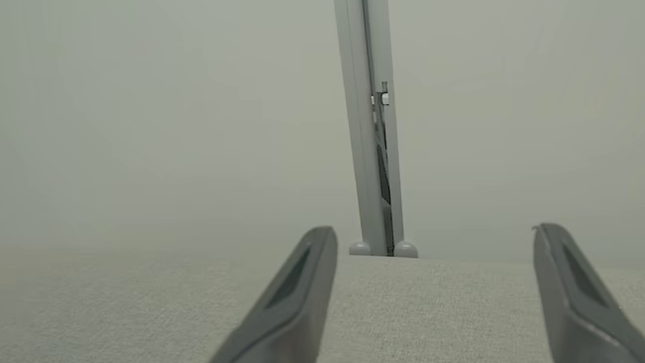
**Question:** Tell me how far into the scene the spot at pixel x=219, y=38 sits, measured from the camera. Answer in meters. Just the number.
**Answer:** 0.776

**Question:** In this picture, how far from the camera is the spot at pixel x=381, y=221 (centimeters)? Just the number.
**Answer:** 78.6

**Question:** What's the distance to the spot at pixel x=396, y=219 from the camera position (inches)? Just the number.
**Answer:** 30.5

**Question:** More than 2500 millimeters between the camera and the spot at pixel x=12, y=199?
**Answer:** No

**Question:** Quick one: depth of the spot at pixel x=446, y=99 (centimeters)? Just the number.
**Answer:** 67.4

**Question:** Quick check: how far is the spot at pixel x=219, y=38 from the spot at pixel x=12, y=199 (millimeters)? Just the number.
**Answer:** 590

